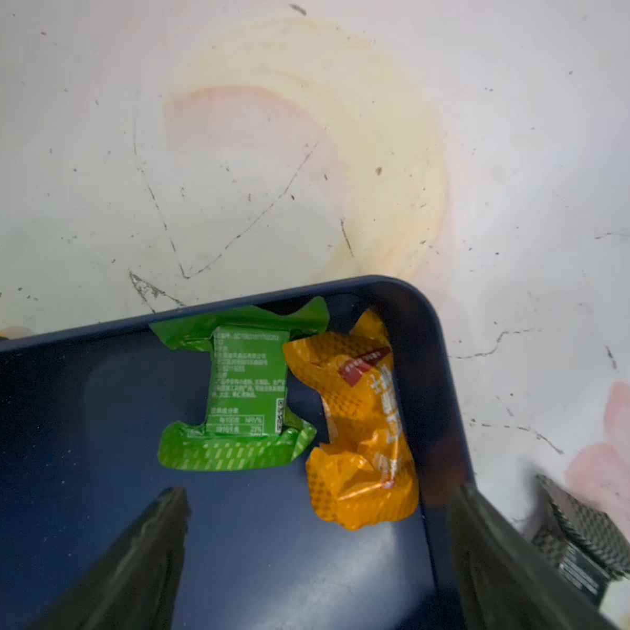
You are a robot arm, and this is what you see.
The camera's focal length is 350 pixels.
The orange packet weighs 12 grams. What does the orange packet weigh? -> The orange packet weighs 12 grams.
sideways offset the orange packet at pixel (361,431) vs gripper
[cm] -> Right: 1.8 cm.
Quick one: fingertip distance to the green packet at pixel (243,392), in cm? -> Roughly 6.2 cm.
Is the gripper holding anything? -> No, the gripper's fingers are open and nothing is held between them.
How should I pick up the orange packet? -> Grip it gently around the middle so the wrapper doesn't tear and the contents aren't crushed.
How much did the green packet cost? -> Can't tell from the photo.
